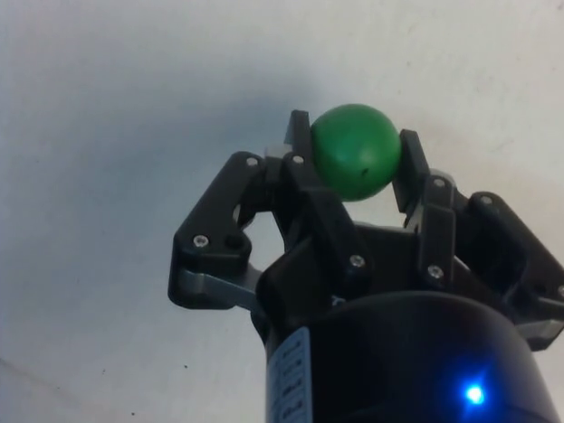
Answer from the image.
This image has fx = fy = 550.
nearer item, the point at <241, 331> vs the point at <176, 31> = The point at <176, 31>.
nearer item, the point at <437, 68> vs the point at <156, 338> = The point at <437, 68>.
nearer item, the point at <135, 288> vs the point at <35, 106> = The point at <35, 106>.
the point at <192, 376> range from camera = 18.5 inches.
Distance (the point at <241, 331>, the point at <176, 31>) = 9.4 inches.
